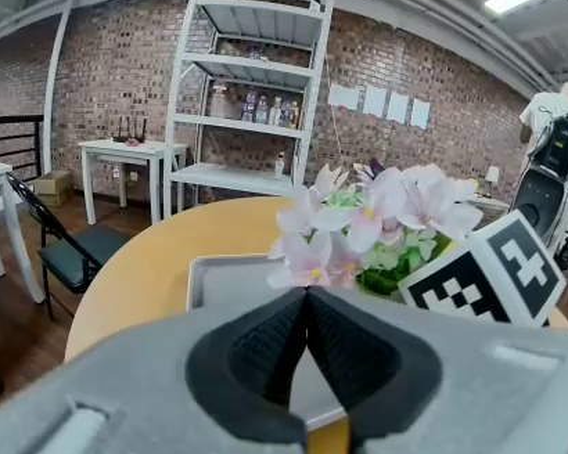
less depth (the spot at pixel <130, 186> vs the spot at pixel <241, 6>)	The spot at pixel <241, 6>
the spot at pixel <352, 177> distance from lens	2.09 m
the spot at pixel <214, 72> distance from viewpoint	1.50 m
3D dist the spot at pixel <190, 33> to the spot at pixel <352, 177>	2.24 m
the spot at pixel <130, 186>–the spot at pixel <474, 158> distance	4.20 m
